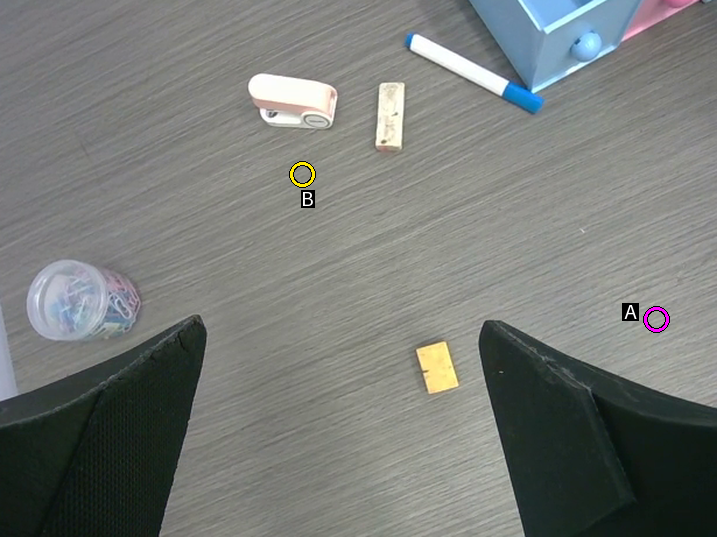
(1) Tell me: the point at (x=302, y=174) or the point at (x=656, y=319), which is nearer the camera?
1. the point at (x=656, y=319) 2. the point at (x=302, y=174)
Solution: 1. the point at (x=656, y=319)
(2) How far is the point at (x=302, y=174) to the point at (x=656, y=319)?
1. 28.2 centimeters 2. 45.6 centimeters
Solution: 1. 28.2 centimeters
